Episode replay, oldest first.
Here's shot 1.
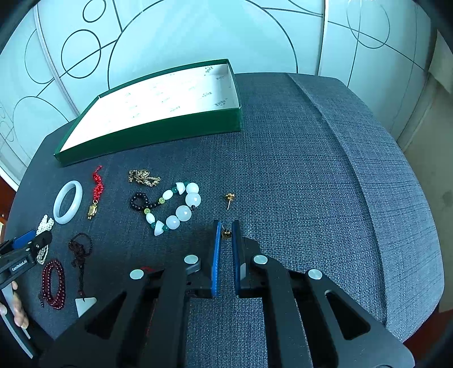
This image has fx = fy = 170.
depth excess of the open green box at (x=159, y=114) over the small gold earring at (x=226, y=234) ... 4 inches
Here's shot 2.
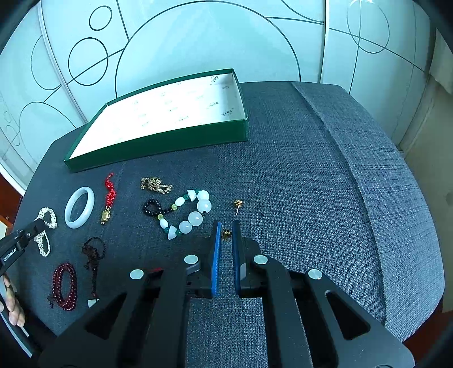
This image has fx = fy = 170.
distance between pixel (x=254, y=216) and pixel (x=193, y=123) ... 7 inches
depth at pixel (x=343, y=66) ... 13 inches
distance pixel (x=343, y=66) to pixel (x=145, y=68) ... 21 inches
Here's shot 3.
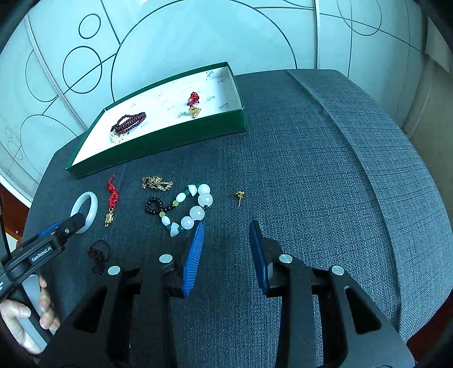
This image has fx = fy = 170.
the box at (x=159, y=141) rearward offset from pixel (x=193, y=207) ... 2 inches
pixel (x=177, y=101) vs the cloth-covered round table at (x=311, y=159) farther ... Pixel (x=177, y=101)
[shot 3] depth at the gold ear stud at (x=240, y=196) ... 6 inches
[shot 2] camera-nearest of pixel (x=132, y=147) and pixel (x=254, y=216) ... Pixel (x=254, y=216)
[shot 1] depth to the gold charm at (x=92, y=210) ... 6 inches
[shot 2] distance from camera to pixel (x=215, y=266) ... 3 inches
